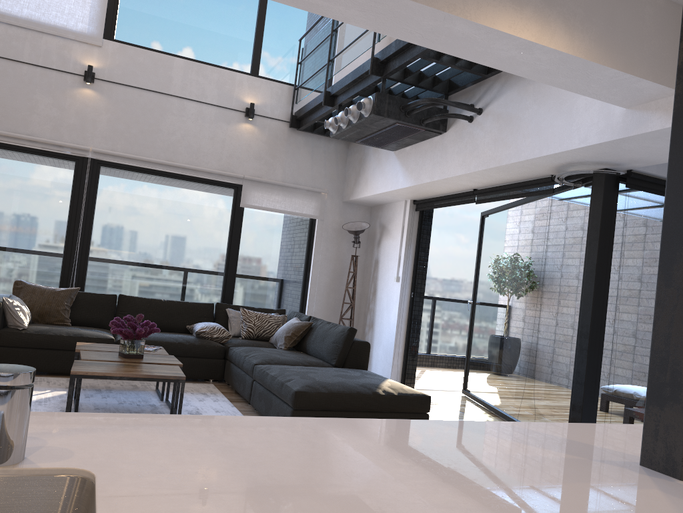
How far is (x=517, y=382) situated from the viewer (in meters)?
5.24

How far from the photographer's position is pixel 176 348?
5309mm

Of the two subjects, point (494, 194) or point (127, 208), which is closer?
point (494, 194)

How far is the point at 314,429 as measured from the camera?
1238 millimetres

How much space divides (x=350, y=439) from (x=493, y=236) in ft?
17.6

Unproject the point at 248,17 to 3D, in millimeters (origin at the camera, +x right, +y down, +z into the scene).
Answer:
(-1077, -2872, 6844)

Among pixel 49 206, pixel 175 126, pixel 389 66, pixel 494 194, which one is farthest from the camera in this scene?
pixel 175 126

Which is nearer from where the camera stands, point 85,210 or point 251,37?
point 85,210

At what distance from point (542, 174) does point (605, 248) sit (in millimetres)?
776

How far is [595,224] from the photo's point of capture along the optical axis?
13.7 ft

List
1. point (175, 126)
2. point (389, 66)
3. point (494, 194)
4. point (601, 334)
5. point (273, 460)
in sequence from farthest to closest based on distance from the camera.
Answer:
point (175, 126)
point (494, 194)
point (389, 66)
point (601, 334)
point (273, 460)

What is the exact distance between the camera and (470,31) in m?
2.67

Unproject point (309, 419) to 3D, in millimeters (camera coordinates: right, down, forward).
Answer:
(-72, 344, 1325)

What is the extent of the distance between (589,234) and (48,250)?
513 cm

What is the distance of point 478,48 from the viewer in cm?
284

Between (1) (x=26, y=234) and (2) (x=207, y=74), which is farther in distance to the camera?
(2) (x=207, y=74)

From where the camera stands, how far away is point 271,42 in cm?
695

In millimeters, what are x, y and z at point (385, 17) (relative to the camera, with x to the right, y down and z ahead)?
(194, -1102, 2626)

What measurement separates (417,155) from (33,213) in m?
3.92

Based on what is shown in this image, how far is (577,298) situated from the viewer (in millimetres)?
4385

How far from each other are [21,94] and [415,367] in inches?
195

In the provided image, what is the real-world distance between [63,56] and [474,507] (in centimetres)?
648

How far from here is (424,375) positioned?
7976 millimetres
